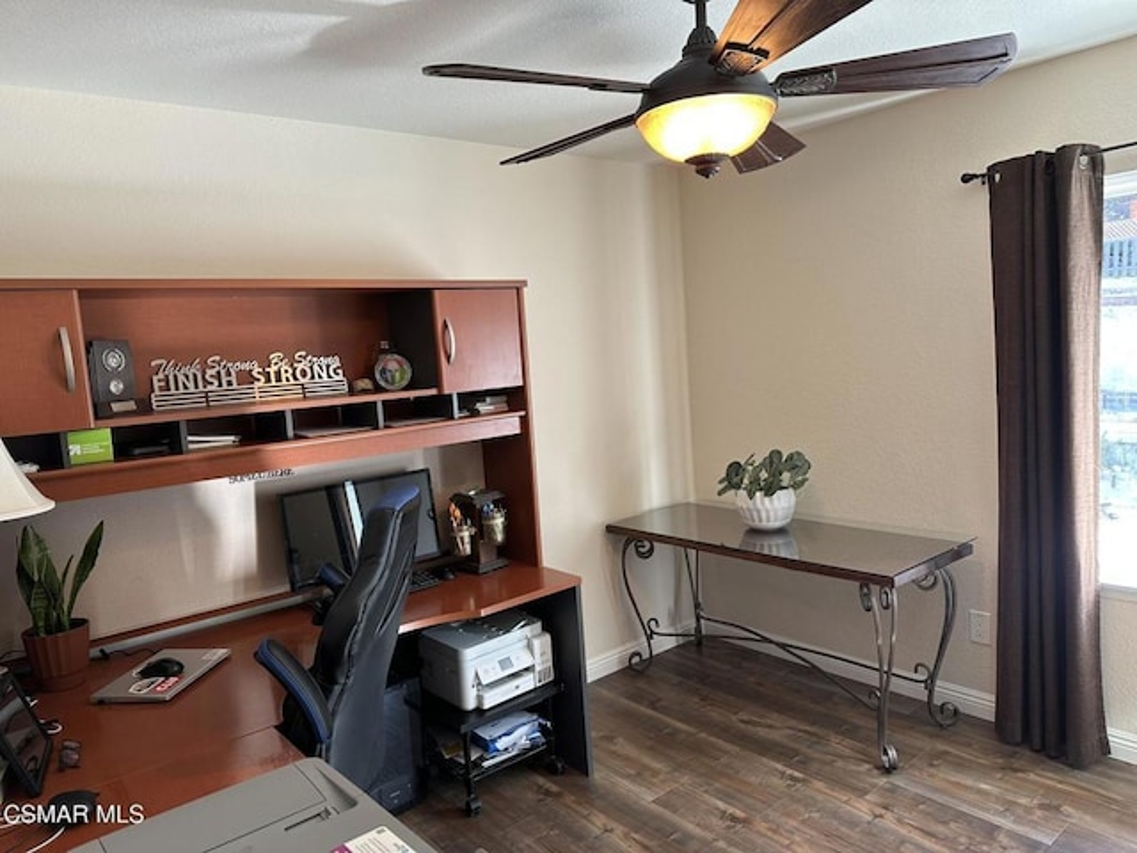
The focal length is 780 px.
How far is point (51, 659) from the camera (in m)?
2.145
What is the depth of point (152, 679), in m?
2.115
